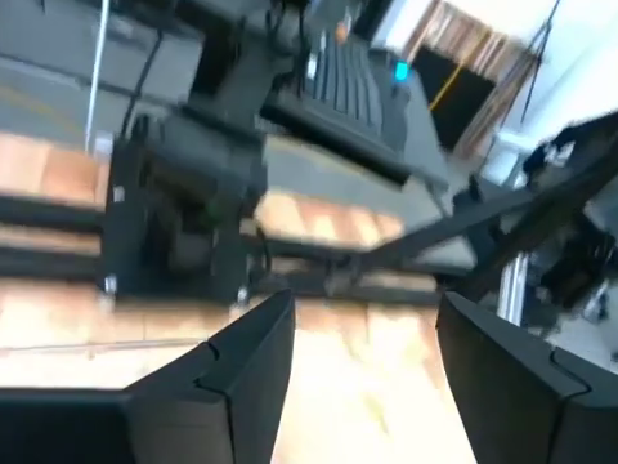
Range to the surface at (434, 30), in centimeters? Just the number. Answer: 301.6
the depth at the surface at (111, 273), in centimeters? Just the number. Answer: 32.7
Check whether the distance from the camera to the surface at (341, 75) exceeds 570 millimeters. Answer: Yes.
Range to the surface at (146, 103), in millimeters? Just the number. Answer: 2108
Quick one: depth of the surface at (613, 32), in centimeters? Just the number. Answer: 262.8
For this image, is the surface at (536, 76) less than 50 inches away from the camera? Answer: No.
